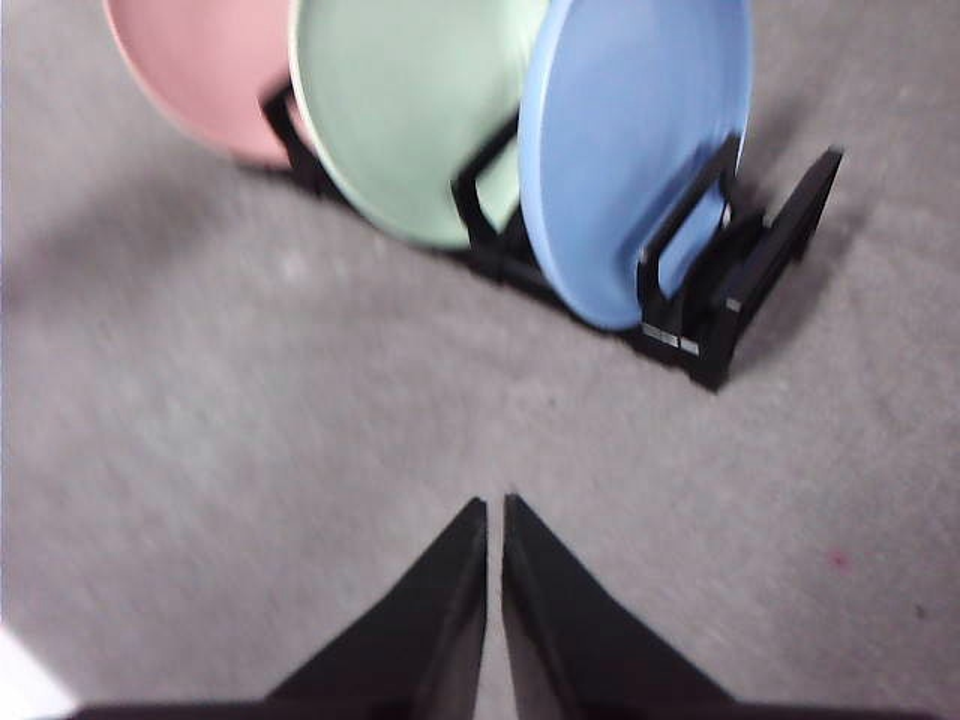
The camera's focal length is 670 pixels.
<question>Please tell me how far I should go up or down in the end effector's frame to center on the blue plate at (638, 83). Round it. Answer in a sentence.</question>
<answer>The gripper should go 8 cm up.</answer>
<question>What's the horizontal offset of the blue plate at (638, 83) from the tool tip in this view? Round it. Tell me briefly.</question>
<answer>7 cm to the right.</answer>
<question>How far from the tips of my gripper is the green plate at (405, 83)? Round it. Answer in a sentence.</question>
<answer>It measures 36 cm.</answer>
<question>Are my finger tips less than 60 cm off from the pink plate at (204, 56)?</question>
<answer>yep</answer>
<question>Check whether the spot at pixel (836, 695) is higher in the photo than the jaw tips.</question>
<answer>Nope.</answer>
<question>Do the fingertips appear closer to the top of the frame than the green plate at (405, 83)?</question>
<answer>Nope.</answer>
